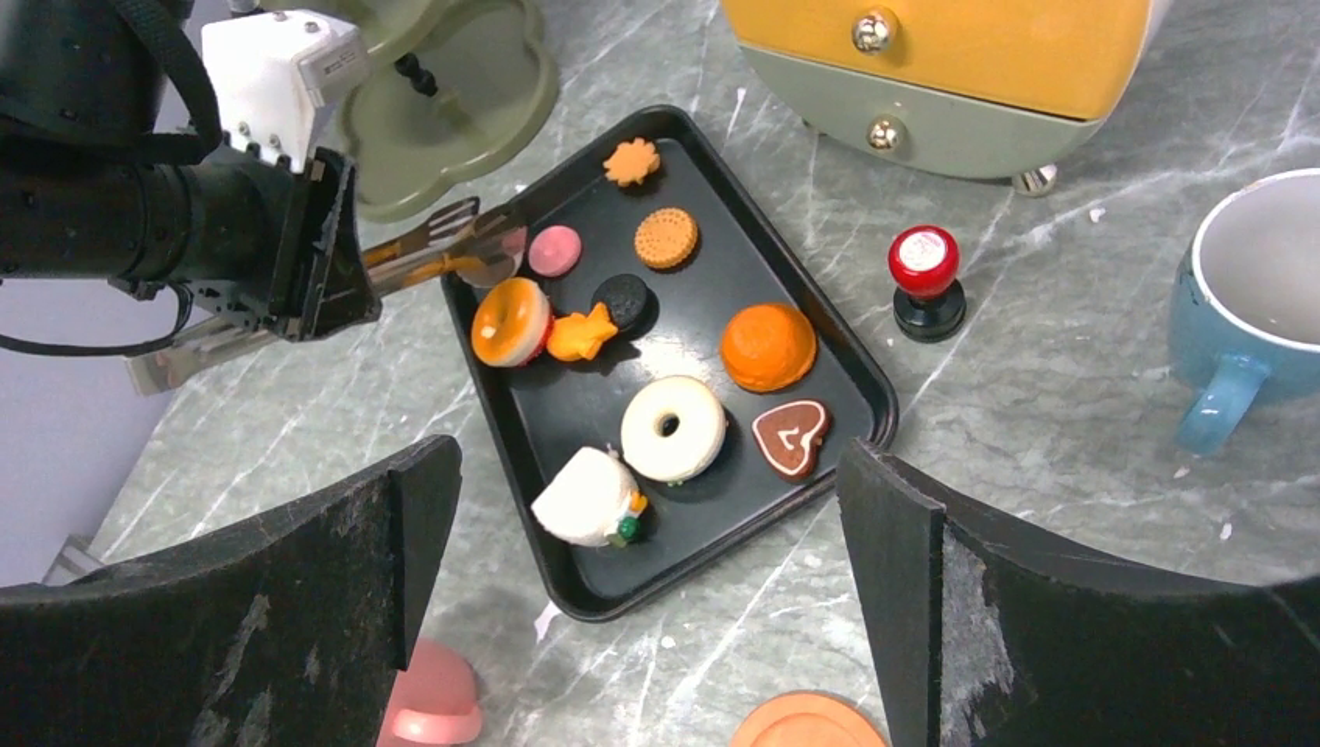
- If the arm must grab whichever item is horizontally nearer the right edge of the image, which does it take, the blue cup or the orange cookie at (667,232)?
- The blue cup.
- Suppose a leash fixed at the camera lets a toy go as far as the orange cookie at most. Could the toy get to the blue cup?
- Yes.
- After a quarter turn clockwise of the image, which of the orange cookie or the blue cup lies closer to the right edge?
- The orange cookie.
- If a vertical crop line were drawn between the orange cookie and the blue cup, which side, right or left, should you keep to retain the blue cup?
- Right.
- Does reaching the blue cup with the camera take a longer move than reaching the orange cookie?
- No.
